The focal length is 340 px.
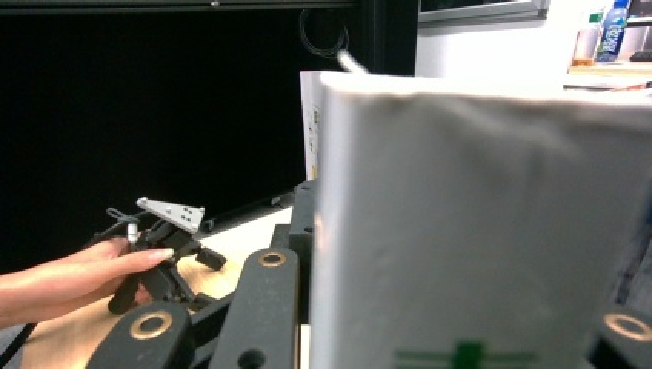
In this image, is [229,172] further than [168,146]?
Yes

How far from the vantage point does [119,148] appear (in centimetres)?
123.9

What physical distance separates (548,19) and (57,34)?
1.662 metres

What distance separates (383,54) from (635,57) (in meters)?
0.940

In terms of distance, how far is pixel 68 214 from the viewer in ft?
4.017

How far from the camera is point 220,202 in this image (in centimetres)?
160.7

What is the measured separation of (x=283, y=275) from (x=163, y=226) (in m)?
0.365

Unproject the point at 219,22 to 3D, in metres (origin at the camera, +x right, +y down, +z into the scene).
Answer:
(-0.405, -0.623, 1.276)

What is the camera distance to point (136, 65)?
116.7 centimetres

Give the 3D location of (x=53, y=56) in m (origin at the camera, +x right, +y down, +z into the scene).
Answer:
(-0.842, -0.398, 1.028)

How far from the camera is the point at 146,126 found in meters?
1.268

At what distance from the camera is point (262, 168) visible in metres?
1.669

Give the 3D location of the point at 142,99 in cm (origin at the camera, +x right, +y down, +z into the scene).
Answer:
(-67.0, -31.4, 122.1)

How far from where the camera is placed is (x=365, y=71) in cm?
154.8

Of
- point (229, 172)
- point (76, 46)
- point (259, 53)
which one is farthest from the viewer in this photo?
point (229, 172)

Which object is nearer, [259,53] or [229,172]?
[259,53]

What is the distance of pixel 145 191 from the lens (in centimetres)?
136.2

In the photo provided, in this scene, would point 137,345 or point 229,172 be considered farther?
point 229,172

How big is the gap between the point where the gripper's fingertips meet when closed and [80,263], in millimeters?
378

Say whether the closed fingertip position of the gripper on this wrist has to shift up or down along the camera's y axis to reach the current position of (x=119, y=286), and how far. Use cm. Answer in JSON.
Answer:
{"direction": "down", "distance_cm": 12.2}

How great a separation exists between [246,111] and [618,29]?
1463 millimetres

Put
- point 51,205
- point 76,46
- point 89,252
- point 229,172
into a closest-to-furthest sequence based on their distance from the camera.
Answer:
1. point 89,252
2. point 76,46
3. point 51,205
4. point 229,172

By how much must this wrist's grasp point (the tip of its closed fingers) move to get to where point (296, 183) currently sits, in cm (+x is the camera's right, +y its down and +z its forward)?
(-16.7, -1.1, 173.4)

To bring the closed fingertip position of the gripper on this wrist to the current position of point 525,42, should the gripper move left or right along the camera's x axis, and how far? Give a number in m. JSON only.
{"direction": "right", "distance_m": 0.779}

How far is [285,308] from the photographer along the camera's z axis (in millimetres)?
68

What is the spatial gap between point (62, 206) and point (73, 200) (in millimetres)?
39

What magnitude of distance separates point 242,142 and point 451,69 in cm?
104.6
